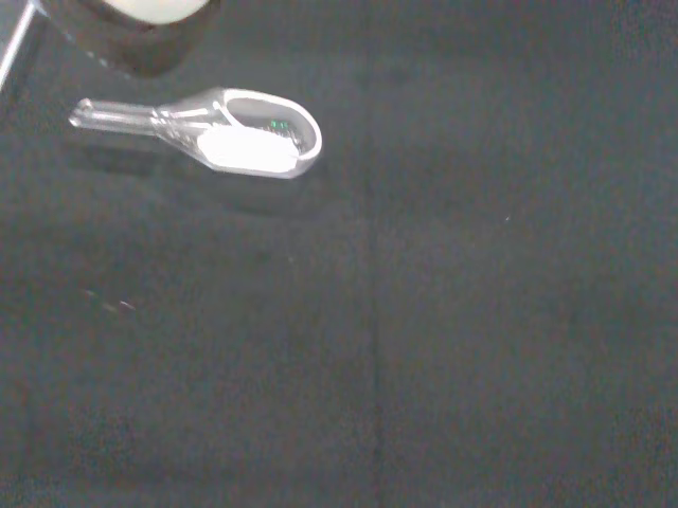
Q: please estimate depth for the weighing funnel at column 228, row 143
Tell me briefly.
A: 285mm or so.
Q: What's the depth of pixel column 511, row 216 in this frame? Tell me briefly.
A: About 308mm from the camera.
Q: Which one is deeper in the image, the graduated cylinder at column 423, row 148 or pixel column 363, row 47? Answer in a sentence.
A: I don't see a graduated cylinder.
